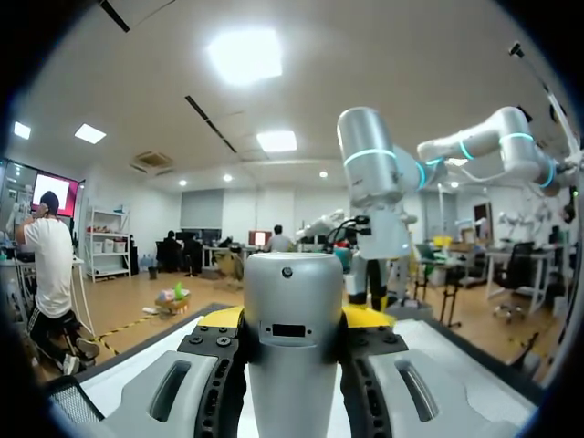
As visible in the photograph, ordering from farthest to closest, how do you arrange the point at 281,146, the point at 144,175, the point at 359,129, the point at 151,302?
the point at 144,175 → the point at 281,146 → the point at 151,302 → the point at 359,129

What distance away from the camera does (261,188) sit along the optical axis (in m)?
4.941

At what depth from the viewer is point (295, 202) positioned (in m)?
4.829

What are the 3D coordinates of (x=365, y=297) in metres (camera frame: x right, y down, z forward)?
(0.117, 0.122, 0.300)

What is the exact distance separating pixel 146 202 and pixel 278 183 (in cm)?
371.4

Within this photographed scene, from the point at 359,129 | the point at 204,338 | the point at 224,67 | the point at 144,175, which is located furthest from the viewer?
the point at 144,175

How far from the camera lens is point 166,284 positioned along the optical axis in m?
3.173

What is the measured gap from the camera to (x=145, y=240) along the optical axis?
3.981m

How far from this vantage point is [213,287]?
3401mm

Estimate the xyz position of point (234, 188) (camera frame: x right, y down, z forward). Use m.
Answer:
(-1.680, -1.018, 5.022)

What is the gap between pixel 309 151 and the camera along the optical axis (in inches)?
135.83

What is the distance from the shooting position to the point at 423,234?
376.4 cm

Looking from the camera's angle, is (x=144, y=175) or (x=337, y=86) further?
(x=144, y=175)

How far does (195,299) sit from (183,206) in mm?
3484

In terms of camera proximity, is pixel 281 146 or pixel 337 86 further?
pixel 281 146

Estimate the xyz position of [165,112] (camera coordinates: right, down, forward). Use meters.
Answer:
(-1.766, -1.526, 1.824)

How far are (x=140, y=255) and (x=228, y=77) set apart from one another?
15.285ft

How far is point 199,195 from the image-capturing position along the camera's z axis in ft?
16.643

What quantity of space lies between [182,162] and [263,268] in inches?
175.45

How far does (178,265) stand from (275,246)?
2.900 metres

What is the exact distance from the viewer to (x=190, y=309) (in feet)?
7.059

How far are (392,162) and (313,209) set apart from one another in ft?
14.771

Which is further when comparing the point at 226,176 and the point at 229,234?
the point at 229,234
